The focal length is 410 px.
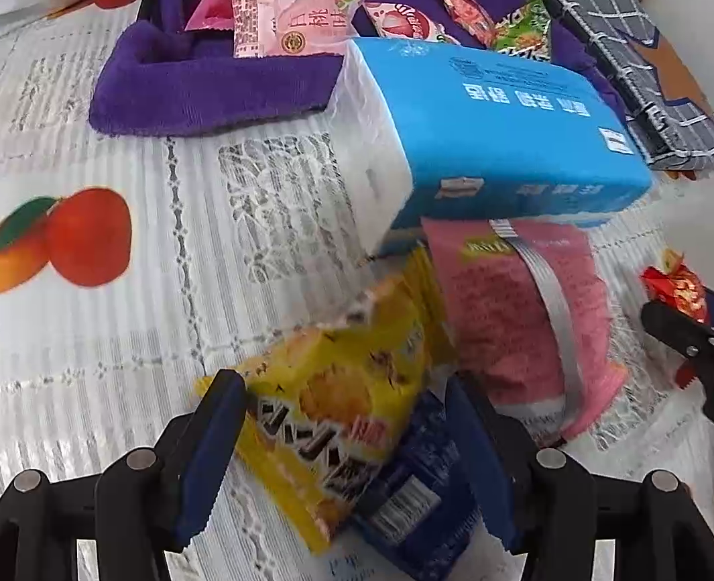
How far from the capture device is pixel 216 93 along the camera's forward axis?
165 millimetres

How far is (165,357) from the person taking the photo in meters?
0.140

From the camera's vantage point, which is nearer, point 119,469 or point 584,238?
point 119,469

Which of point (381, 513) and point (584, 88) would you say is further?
point (584, 88)

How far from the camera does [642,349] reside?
0.192 meters

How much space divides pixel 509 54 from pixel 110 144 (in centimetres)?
26.5

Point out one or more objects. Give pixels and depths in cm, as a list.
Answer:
- dark blue packet [420, 505]: 12.2 cm
- purple cloth [219, 96]: 16.6 cm
- blue tissue pack [487, 129]: 14.5 cm
- pink packet [514, 317]: 13.6 cm
- yellow snack packet [346, 378]: 11.7 cm

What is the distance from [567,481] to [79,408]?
15.3cm

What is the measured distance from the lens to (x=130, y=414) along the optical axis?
0.419 ft

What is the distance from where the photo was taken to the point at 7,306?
0.127 metres

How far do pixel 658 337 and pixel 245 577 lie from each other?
0.209m

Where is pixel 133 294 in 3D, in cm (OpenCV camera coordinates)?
(-8.8, 0.2, 14.6)

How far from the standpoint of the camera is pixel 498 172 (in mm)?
140

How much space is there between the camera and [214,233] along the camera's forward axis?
0.543ft

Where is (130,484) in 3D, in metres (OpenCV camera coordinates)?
(-0.043, 0.038, 0.065)

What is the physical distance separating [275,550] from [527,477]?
92 millimetres

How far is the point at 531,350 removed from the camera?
0.444 ft

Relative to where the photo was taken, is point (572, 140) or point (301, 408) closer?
point (301, 408)
